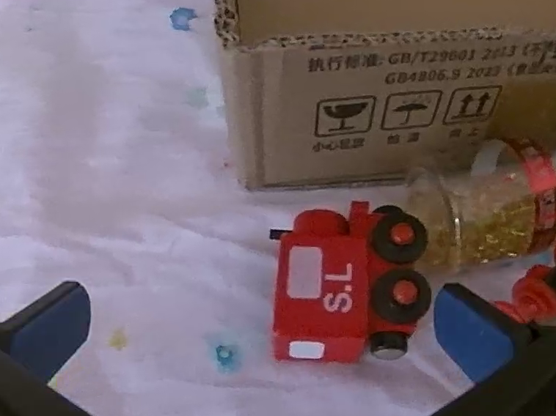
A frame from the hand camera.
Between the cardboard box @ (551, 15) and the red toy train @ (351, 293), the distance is 8.3 in.
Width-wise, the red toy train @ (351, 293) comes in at 1.9 in.
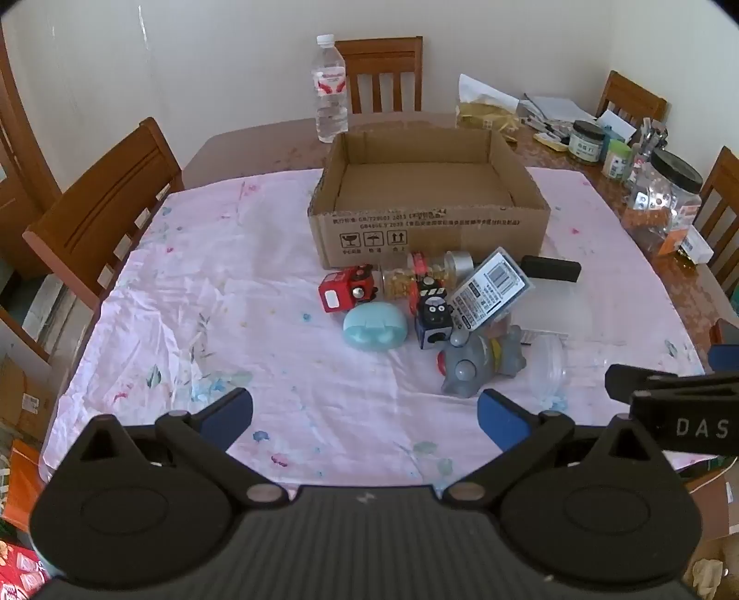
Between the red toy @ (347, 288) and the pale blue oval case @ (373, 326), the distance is 1.7 in.
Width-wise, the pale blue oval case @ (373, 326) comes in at 2.3 in.
